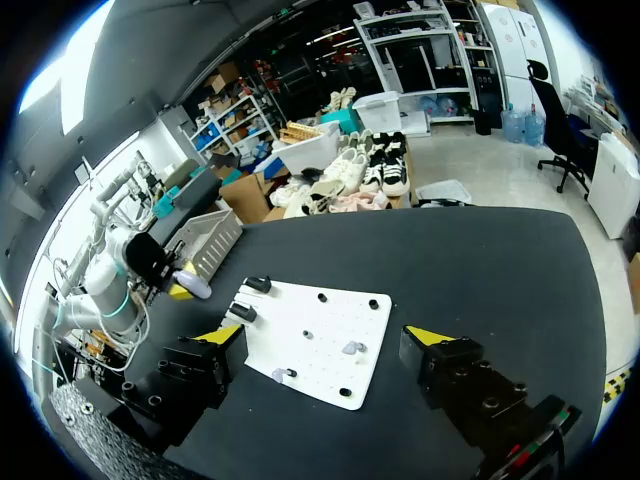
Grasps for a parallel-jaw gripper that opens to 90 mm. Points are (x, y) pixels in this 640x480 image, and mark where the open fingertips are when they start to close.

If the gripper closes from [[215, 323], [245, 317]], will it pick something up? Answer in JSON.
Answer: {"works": false, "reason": "finger_hits_object"}

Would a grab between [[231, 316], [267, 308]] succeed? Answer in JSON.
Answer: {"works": true}

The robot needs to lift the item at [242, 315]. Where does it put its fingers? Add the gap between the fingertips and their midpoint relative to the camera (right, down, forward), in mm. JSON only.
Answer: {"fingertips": [[247, 299], [247, 332]], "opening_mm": 72, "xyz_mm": [-137, 114, 345]}

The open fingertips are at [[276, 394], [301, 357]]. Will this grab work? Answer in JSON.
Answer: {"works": true}

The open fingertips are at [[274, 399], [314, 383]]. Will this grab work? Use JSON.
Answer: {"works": false, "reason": "slips"}

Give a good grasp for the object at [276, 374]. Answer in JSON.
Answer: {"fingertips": [[277, 396], [300, 355]]}

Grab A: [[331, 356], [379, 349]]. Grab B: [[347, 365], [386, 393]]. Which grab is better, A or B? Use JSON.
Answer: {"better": "A", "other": "finger_hits_object"}

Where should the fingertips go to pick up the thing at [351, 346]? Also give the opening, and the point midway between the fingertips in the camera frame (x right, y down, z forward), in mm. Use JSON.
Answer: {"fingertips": [[334, 358], [374, 341]], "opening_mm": 55, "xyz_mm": [36, 122, 235]}

